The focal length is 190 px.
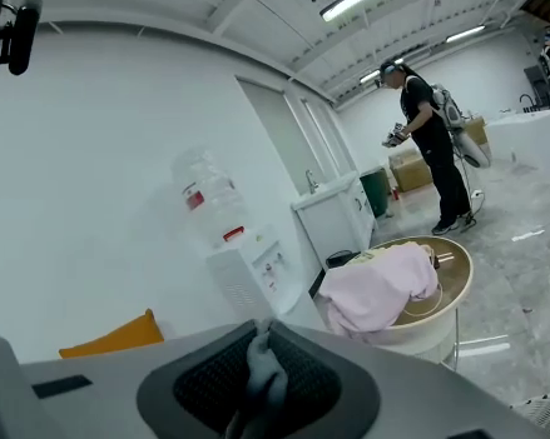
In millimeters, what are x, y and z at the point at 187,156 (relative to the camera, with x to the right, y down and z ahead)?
(-401, -294, 812)

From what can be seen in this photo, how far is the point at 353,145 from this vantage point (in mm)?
4785

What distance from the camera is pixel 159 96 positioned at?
102.7 cm

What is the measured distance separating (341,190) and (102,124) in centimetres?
162.5

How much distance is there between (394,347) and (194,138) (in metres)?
1.55

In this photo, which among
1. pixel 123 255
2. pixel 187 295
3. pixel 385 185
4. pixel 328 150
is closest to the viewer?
pixel 123 255

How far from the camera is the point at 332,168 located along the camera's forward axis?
328.3 cm

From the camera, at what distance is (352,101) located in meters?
4.59

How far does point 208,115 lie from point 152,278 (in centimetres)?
121.3

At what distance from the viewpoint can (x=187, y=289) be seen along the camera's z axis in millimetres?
812

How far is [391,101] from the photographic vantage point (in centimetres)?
408.4

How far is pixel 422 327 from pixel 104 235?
118.8cm

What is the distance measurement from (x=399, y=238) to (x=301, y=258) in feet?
3.54

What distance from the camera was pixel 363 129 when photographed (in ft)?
15.16

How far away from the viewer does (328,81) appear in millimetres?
3993

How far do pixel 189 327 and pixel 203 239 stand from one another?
0.45 metres

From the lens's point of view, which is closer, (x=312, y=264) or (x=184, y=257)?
(x=184, y=257)

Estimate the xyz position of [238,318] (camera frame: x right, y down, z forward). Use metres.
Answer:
(-0.198, 0.545, 0.952)

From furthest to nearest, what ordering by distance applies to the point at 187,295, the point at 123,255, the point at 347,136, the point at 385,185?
the point at 347,136 > the point at 385,185 > the point at 187,295 > the point at 123,255

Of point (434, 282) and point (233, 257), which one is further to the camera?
point (233, 257)

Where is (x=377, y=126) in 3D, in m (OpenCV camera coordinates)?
(2.685, -2.450, 4.445)

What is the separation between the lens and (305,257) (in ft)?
5.32
